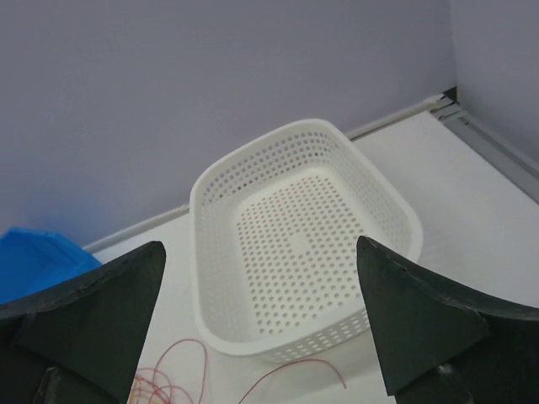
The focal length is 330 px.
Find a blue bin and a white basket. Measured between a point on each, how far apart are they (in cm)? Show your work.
Blue bin: pixel (38, 260), depth ≈ 69.7 cm
White basket: pixel (283, 208), depth ≈ 52.7 cm
Gap in the image plane ≈ 52.5 cm
Depth gap = 69.7 - 52.7 = 17.0 cm
Total distance = √(gap in the image plane² + depth gap²) = √(52.5² + 17.0²) = 55.2 cm
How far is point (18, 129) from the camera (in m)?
0.562
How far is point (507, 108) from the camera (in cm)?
45.5
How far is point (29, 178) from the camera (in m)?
0.621
